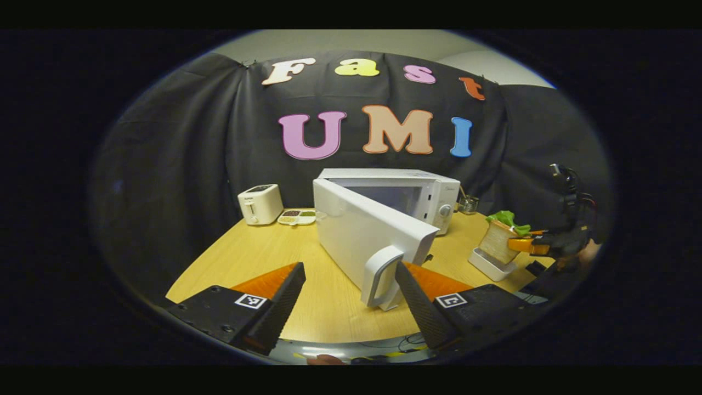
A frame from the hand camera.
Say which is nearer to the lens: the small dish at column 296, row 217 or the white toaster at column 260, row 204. The white toaster
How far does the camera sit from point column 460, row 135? About 75.8 centimetres
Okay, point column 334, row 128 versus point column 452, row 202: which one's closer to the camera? Point column 452, row 202
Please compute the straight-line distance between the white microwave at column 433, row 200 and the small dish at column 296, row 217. About 51.4 centimetres
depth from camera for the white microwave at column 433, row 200 About 47.8 centimetres
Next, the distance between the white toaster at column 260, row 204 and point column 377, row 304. About 52.2 centimetres
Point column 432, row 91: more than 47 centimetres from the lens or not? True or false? True
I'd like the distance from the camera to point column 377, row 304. About 23.4 centimetres
